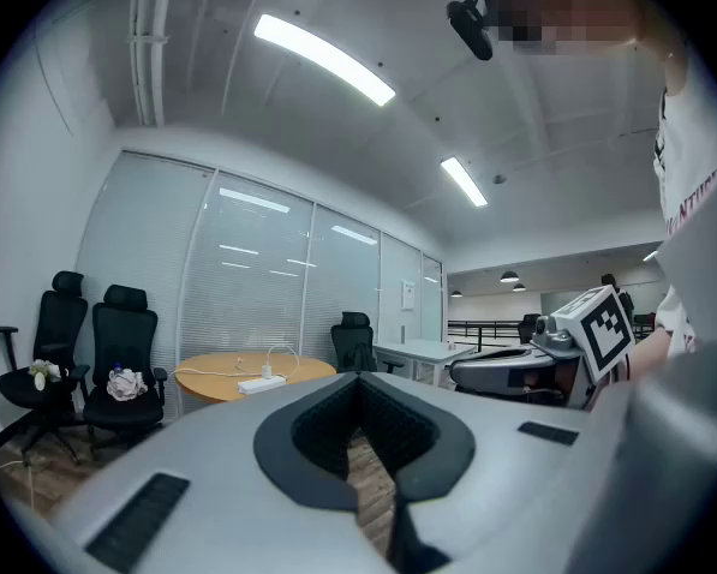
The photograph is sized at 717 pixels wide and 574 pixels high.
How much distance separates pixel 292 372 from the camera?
991 millimetres

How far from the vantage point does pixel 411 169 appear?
8.664 ft

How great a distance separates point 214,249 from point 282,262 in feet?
2.059

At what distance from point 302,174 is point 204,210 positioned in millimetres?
1142

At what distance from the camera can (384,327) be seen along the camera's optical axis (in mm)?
2417

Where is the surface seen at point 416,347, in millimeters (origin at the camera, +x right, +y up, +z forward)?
(697, -735, 2074)

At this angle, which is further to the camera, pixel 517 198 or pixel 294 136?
pixel 517 198

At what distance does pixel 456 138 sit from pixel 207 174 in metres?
3.061

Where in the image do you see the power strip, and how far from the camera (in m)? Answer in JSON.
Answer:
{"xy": [262, 384], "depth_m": 0.693}

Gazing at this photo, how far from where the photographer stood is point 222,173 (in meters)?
1.311

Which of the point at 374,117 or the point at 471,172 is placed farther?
the point at 471,172

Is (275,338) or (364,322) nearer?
(275,338)

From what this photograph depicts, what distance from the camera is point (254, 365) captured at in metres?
1.027

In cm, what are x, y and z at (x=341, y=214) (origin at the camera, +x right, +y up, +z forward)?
(-20.8, 90.4, 214.4)

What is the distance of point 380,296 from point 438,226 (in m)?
2.554

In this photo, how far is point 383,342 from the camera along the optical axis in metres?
2.348

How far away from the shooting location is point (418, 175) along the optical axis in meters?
2.723

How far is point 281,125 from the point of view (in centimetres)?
170.3
